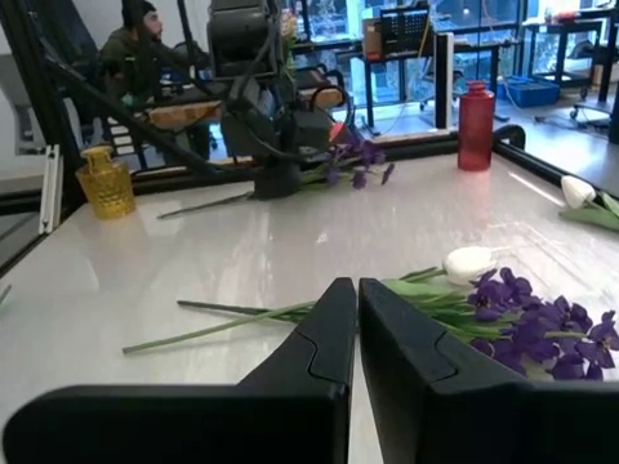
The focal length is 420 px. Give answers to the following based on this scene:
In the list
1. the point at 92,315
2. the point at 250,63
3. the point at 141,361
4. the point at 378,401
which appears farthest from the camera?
the point at 250,63

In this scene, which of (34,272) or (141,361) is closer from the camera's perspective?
(141,361)

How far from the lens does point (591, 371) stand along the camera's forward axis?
25.6 centimetres

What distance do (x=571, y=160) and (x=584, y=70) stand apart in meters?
2.237

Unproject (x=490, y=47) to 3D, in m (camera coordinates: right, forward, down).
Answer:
(1.783, 4.002, -1.820)

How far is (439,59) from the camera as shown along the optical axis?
11.711 feet

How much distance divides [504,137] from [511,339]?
0.547 m

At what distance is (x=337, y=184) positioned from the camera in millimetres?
673

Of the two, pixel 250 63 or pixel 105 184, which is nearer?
pixel 250 63

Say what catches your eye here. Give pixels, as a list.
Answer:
- person [147,53]

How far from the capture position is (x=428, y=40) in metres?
3.760

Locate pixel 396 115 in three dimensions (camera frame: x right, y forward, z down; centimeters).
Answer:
(88.5, 419.1, -118.2)

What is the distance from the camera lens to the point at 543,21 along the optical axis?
4201 millimetres

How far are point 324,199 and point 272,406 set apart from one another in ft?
1.958

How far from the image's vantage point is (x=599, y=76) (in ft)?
13.660

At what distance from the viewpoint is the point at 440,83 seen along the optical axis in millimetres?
3660

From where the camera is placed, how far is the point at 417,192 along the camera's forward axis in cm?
60.4

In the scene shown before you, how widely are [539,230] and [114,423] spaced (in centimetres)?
50.7
